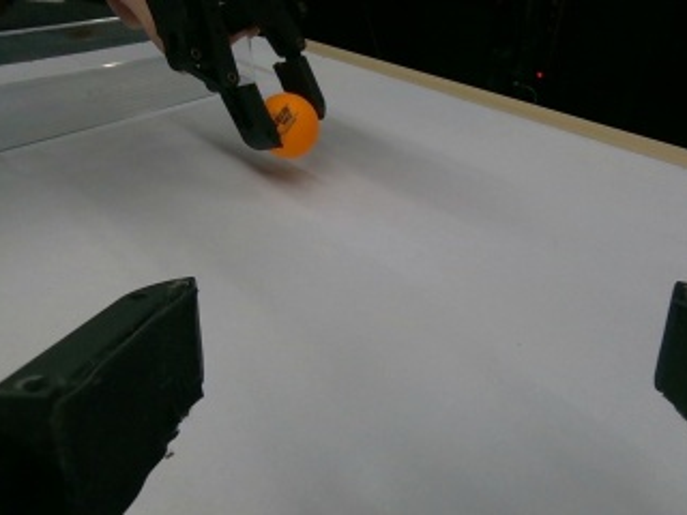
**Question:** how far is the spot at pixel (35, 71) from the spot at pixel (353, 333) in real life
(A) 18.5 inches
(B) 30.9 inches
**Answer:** A

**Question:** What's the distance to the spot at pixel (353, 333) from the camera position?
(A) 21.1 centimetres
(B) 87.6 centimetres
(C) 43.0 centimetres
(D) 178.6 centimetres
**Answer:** A

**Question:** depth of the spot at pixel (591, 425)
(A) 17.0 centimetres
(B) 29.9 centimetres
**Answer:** A

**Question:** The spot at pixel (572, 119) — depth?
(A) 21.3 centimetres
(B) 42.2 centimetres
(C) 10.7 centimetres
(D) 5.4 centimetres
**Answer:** B

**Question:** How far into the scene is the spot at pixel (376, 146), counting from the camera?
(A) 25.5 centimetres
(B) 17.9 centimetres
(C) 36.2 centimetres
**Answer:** C

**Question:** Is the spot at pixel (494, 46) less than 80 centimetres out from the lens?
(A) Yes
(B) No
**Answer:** B

